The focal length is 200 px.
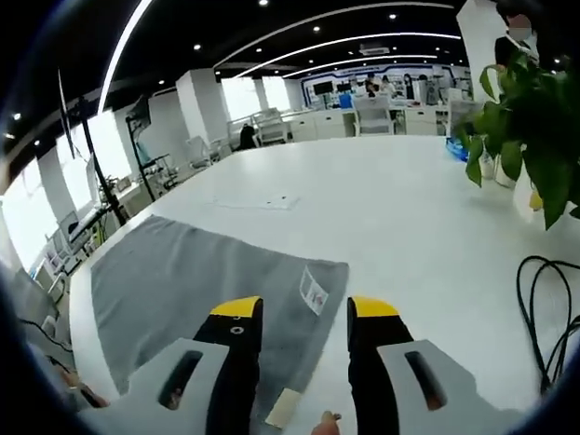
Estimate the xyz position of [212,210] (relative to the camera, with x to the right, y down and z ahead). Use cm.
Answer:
(-19.9, -1.8, 48.2)

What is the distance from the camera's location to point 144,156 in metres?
1.51

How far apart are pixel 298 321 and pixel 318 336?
1.10 inches

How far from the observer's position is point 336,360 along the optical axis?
138 millimetres

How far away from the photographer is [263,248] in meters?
0.30

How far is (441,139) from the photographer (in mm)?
565

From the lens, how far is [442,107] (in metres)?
1.56

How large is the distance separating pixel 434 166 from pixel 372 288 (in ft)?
1.30

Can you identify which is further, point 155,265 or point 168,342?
point 155,265

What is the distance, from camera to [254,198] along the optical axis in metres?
0.47

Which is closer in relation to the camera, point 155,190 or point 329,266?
point 329,266

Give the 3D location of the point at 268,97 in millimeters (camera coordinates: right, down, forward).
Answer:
(-725, -3817, 5437)

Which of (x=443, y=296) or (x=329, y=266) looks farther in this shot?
(x=329, y=266)

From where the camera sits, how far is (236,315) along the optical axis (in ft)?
0.28

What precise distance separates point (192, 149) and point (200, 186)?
10.044ft

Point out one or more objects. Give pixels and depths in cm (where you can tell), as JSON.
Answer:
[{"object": "potted plant", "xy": [531, 125]}, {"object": "white label", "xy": [313, 291], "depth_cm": 20.4}]

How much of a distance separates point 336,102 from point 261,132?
3.49m

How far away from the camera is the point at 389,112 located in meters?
1.99
